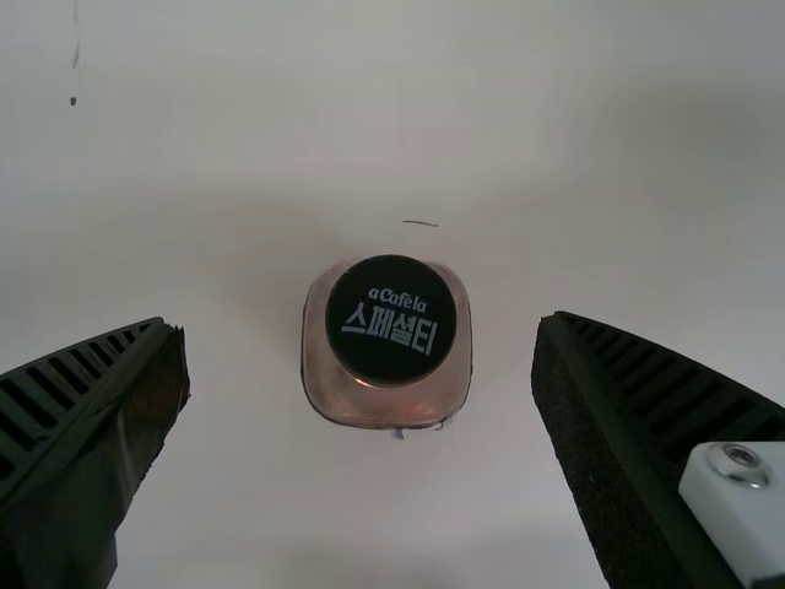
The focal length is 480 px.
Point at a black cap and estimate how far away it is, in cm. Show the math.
Pixel: (390, 307)
Opposite edges: (391, 255), (391, 385)
Size in pixels = 385 - 255 = 130 px
Actual size ~ 3.8 cm
Depth = focal length * actual size / size in pixels = 480 * 3.8 / 130 = 14.0 cm
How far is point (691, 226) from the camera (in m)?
0.329
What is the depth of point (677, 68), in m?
0.358
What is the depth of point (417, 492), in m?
0.283
